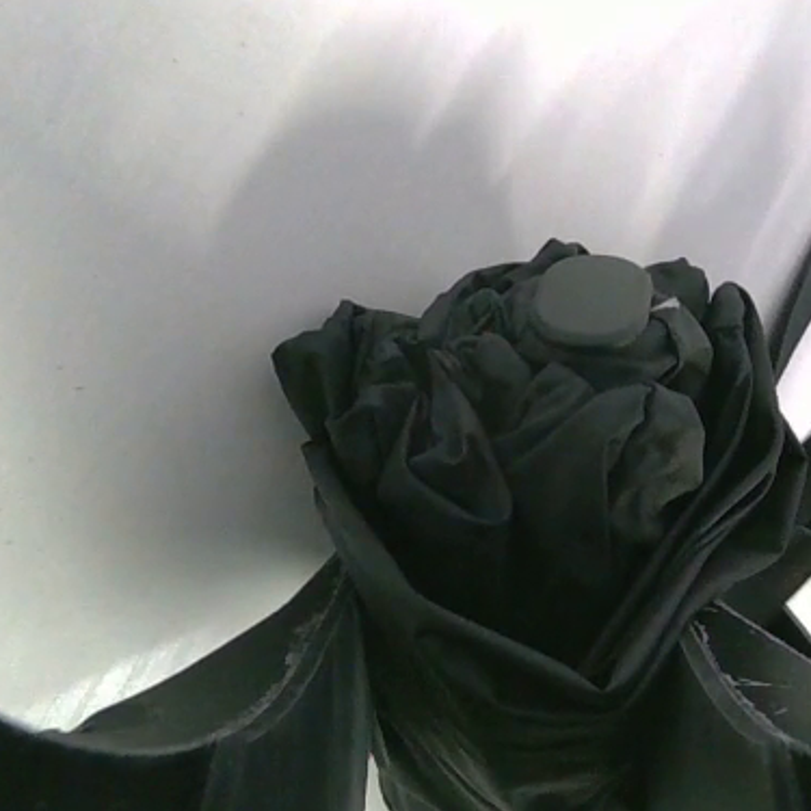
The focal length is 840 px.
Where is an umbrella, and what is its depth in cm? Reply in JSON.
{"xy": [552, 457], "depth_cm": 10.1}
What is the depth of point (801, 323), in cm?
26.6
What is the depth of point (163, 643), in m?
0.129
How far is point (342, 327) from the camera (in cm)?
12.1
